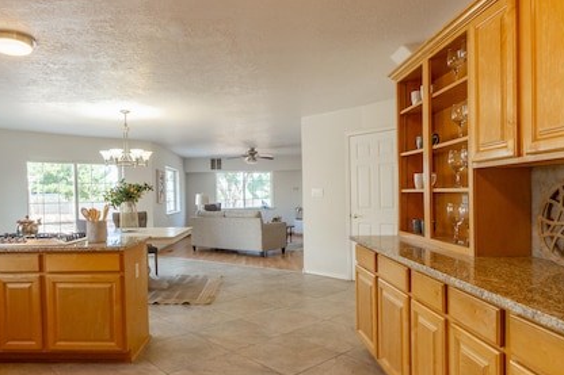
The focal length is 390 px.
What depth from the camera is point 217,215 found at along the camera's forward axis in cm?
796

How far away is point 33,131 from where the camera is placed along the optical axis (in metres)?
6.31

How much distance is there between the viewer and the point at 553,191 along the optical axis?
2.14 meters

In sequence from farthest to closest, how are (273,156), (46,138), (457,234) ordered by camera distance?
(273,156) → (46,138) → (457,234)

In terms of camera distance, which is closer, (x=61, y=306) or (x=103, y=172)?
(x=61, y=306)

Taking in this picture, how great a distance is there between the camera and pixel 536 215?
229 centimetres

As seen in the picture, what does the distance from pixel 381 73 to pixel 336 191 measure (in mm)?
2054

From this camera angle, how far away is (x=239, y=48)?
3081 millimetres

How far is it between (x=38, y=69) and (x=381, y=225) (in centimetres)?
424

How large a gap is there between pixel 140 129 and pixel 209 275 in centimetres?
283

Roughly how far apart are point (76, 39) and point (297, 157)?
9.53 metres

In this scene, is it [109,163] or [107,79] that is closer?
[107,79]

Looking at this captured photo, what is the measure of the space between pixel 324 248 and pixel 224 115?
96.0 inches

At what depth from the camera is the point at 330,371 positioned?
276 cm

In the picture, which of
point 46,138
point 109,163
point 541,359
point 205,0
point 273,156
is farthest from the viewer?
point 273,156

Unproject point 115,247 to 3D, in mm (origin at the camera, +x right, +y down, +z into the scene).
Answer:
(-1212, 433, 2677)

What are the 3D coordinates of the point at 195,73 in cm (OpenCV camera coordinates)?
(-83, -108, 366)

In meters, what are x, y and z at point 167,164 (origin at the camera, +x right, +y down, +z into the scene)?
(-3.01, -0.59, 9.82)

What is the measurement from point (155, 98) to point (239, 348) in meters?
2.96

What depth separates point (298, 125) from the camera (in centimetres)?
683

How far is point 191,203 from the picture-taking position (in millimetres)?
12187

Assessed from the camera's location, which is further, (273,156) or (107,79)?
(273,156)

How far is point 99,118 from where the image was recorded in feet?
17.9
